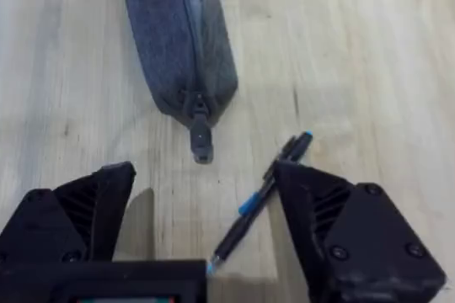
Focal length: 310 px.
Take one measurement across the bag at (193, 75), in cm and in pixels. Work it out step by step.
Physical size ≈ 7.7 cm
Endpoints: (148, 85), (235, 66)
Apparent size = √((235 − 148)² + (85 − 66)²) = 89 px
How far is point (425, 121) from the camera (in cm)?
27.6
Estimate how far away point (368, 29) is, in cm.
30.5
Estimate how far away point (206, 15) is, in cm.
22.9
